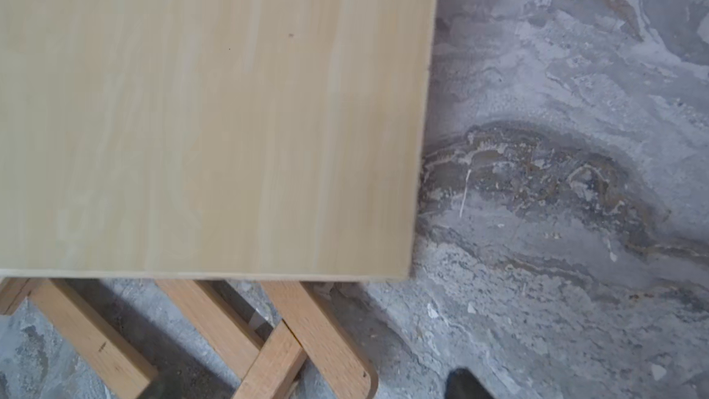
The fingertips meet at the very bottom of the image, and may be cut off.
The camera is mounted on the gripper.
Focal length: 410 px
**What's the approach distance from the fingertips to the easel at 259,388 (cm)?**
roughly 7.1 centimetres

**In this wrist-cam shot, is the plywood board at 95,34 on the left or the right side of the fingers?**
left

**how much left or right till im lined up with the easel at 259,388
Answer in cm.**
2.9 centimetres left

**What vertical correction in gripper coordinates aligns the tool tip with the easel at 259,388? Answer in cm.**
9.6 centimetres down

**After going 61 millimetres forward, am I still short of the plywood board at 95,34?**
yes

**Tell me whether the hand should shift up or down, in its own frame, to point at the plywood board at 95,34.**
up

